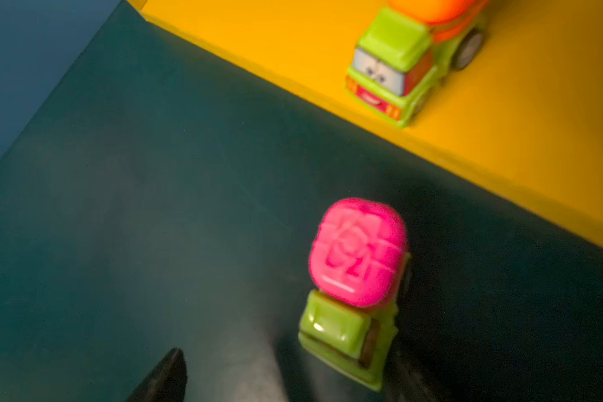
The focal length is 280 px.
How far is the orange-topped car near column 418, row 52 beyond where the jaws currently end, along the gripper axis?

3.3 cm

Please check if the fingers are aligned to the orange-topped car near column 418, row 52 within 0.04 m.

No

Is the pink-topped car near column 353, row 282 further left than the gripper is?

No

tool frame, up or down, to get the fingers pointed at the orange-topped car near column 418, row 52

Up

